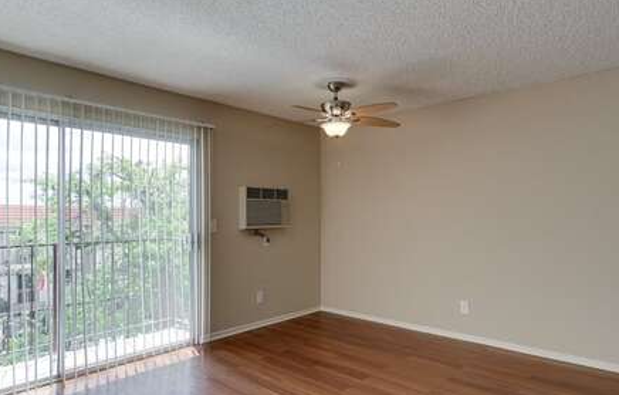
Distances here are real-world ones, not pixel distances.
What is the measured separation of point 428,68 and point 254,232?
97.5 inches

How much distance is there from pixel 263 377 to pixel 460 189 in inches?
106

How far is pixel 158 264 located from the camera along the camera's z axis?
3.63m

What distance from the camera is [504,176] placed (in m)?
3.98

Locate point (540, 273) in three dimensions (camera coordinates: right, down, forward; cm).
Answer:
(209, 70, 373)

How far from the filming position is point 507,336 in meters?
3.88

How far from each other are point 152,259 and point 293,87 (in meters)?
2.06

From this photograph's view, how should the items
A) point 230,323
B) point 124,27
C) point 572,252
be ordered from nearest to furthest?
point 124,27 < point 572,252 < point 230,323

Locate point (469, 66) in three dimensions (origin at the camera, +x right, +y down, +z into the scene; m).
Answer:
(1.28, -1.05, 3.36)

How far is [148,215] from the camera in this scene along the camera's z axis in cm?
357

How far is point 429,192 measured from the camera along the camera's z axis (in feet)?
14.6

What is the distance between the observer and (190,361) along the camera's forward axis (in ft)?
11.3

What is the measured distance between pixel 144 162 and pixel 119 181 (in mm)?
278

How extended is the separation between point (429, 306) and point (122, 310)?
10.2 ft

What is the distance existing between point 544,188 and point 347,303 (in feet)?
8.47

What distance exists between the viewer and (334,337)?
4.19 metres

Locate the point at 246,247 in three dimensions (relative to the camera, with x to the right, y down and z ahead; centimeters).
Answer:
(-73, 58, 449)

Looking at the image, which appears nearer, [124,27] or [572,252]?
[124,27]

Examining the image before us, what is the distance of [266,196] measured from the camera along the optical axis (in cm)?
462

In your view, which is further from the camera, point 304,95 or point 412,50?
point 304,95

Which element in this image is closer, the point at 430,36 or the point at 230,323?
the point at 430,36

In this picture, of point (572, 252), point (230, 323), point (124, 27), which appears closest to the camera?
point (124, 27)

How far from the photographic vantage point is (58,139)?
3.03 metres
